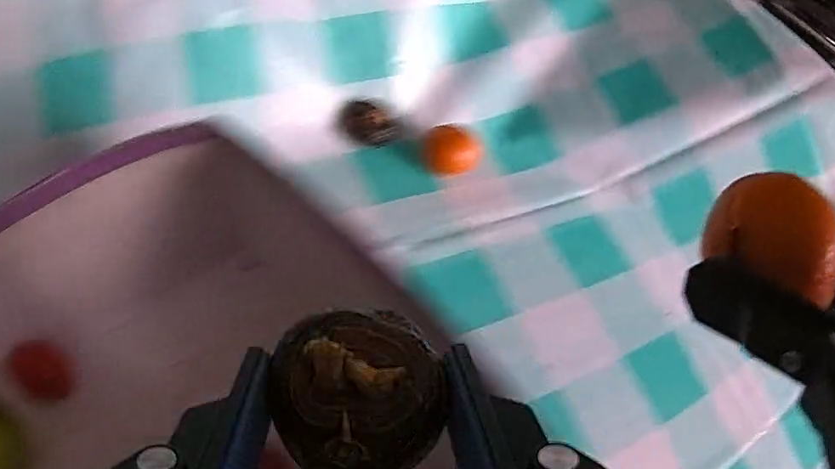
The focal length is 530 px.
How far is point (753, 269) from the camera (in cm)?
10.3
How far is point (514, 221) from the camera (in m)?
0.378
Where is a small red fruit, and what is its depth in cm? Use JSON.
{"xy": [40, 367], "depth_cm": 24.7}
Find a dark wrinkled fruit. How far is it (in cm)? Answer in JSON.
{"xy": [359, 409], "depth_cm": 10.3}
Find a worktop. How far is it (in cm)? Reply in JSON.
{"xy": [618, 286], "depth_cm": 35.0}
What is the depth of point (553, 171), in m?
0.411
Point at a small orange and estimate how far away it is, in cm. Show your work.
Position in the image: (452, 150)
Endpoints: (422, 150), (484, 150)
Span in the image = 484 − 422 = 62 px
Real span ≈ 4.8 cm
Depth = focal length × real span / span in the image = 530 × 4.8 / 62 = 41.0 cm
